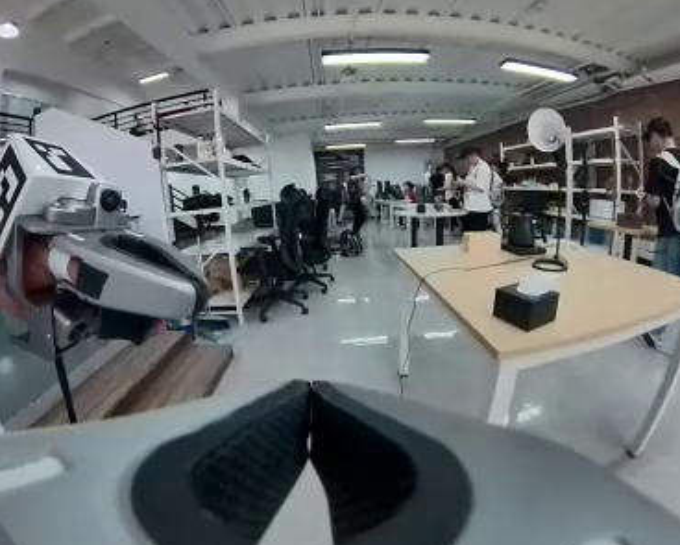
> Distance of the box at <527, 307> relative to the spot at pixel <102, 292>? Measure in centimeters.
71.2
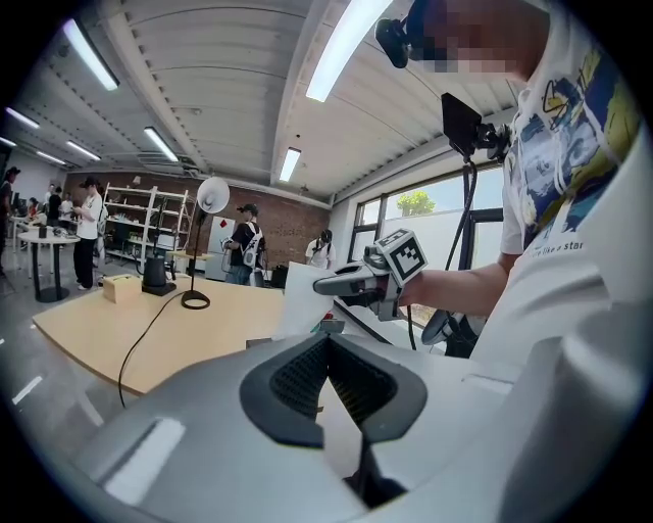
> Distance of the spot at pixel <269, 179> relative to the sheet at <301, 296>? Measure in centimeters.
447.7
